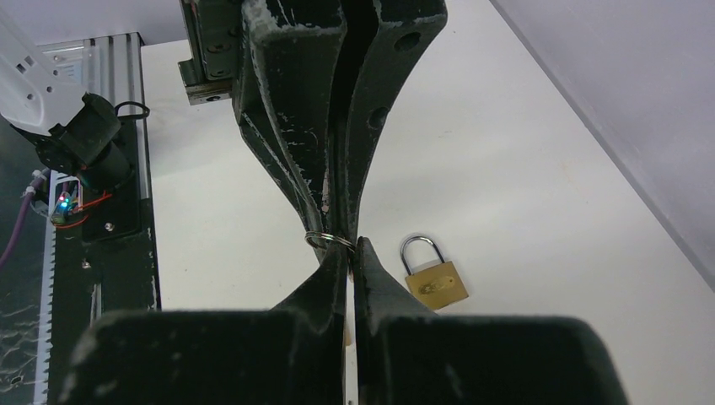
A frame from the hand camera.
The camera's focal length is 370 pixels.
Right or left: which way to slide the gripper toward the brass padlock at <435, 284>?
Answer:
right
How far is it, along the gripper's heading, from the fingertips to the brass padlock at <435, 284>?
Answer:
approximately 130 millimetres
